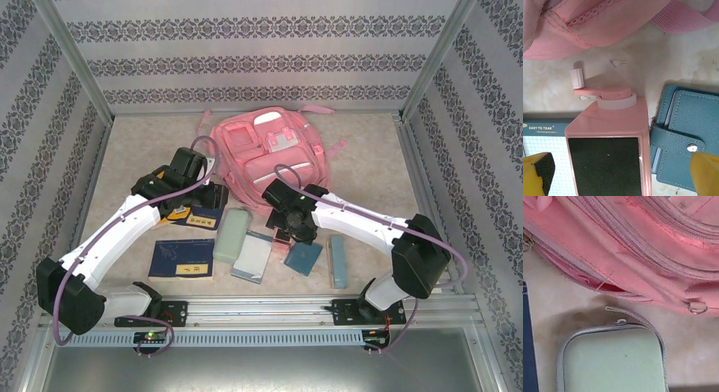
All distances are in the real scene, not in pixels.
Operator: Can you estimate how far pixel (x=669, y=363) is from pixel (x=570, y=268)?
Robot: approx. 0.114 m
Operator: In this picture, how far from the camera is pixel (x=669, y=363)?
Robot: approx. 0.292 m
Operator: How far is pixel (x=544, y=250) away from pixel (x=595, y=328)?
Robot: approx. 0.072 m
Operator: the depth at pixel (x=595, y=328)?
Robot: approx. 0.248 m
